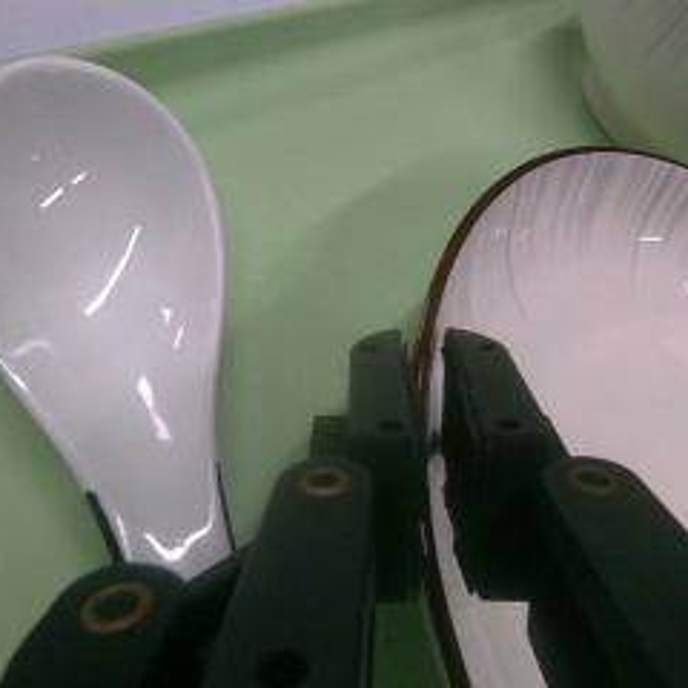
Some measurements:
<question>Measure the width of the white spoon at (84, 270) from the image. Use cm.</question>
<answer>3.9</answer>
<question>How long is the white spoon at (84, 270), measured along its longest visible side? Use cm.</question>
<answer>7.8</answer>
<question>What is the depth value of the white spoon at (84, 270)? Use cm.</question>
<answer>10.0</answer>
